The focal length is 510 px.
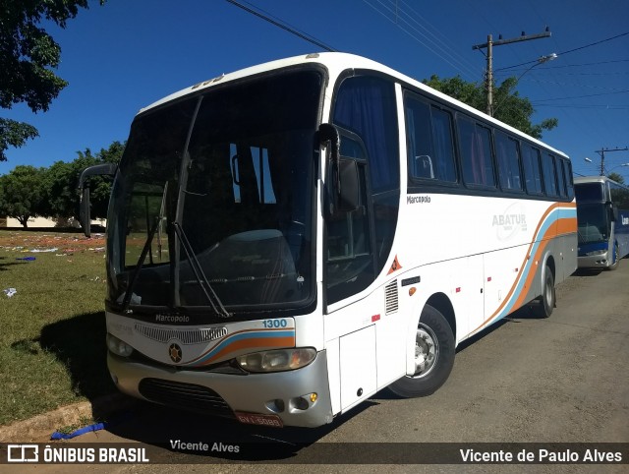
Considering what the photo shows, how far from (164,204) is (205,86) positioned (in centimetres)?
111

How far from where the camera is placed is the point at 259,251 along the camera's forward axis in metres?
3.63

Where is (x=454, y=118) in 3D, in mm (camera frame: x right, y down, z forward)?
(1684, -1424, 6086)

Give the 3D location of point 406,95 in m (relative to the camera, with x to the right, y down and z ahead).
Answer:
(0.91, -1.39, 5.00)

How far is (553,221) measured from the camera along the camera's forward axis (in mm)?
9945

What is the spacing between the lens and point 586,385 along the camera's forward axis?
550 cm

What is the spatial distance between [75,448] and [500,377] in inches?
176

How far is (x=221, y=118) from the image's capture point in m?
4.02

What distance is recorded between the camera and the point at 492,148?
7219 mm

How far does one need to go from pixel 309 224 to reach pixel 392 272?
1.17 m

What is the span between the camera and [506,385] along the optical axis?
5527mm

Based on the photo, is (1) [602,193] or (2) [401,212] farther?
(1) [602,193]

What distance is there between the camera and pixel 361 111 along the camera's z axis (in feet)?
13.8

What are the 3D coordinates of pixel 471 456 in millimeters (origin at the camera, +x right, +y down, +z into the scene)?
(1202, 1684, 3881)

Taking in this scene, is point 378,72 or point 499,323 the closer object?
point 378,72

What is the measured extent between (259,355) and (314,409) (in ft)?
1.70

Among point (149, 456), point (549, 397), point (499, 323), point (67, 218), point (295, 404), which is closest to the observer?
point (295, 404)

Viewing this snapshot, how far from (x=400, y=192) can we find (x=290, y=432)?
2342 millimetres

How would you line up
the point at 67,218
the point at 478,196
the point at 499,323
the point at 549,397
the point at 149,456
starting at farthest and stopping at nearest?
the point at 67,218
the point at 499,323
the point at 478,196
the point at 549,397
the point at 149,456

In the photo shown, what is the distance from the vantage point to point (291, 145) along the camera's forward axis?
12.1 feet

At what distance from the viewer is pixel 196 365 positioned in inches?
146

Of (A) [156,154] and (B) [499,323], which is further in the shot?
(B) [499,323]

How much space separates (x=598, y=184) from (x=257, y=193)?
15979mm
